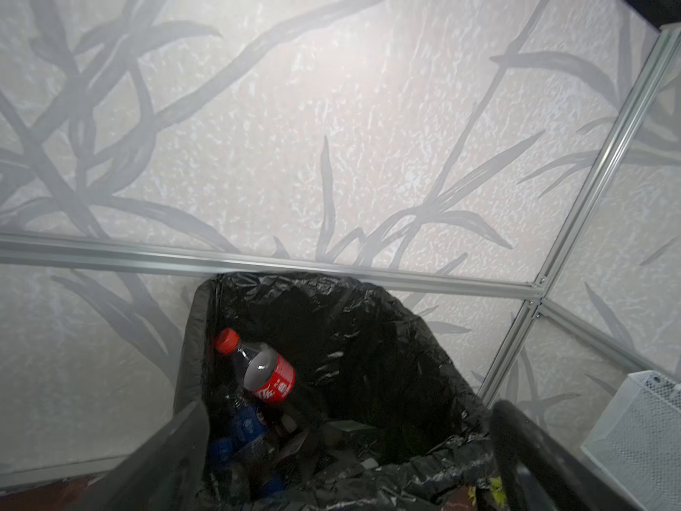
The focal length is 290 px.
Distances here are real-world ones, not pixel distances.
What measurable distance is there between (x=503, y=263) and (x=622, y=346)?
276 millimetres

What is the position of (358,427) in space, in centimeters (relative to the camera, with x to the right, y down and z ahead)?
(2.9, 25.5, 45.5)

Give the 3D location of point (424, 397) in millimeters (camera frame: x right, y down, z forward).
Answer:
(113, 177, 379)

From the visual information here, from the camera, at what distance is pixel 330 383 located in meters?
0.541

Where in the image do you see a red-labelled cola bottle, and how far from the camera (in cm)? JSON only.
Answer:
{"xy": [267, 376], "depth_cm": 41.8}

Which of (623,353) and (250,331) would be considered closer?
(250,331)

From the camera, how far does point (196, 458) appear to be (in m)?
0.089

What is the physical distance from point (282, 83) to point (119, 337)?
0.442 metres

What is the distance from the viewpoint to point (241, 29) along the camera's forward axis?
0.360 m

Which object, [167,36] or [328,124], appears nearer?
[167,36]

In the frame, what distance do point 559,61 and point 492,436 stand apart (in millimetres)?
673

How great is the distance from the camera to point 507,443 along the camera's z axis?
0.083 meters

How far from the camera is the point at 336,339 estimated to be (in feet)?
1.670

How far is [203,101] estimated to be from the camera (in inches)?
14.91

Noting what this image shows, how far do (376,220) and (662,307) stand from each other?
590 millimetres

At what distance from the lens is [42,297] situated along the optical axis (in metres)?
0.408

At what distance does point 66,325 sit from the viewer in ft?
1.417

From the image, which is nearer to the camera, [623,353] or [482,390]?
[623,353]
